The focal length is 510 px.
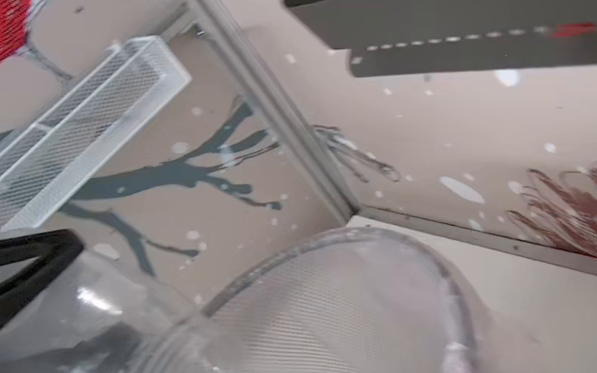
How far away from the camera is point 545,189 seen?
525 mm

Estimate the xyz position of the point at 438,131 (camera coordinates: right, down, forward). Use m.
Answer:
(0.168, -0.061, 0.599)

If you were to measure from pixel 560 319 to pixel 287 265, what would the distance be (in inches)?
12.32

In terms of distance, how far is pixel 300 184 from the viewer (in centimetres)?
86.3

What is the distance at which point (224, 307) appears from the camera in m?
0.361

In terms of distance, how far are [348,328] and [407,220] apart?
43.0cm

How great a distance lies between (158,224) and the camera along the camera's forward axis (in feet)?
2.471

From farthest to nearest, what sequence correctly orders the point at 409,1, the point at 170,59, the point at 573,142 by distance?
the point at 170,59
the point at 573,142
the point at 409,1

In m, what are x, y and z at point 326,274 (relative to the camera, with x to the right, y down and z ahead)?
(0.021, 0.056, 0.344)

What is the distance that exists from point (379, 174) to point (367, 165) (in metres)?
0.022

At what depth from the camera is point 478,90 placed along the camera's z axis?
0.509 m

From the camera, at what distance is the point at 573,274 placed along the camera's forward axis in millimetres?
502

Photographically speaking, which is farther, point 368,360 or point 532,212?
point 532,212

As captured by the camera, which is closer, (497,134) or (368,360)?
(368,360)

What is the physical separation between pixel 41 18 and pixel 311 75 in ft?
0.983

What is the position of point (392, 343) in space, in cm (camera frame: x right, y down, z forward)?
(7.0, 10.9, 36.5)

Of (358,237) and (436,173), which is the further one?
(436,173)

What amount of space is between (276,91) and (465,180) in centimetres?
31.2

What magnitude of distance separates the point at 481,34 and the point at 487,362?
0.460 feet

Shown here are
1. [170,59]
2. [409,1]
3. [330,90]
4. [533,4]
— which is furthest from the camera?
[330,90]

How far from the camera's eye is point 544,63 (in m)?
0.234

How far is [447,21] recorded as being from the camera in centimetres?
24.2

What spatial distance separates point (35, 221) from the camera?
0.576 meters
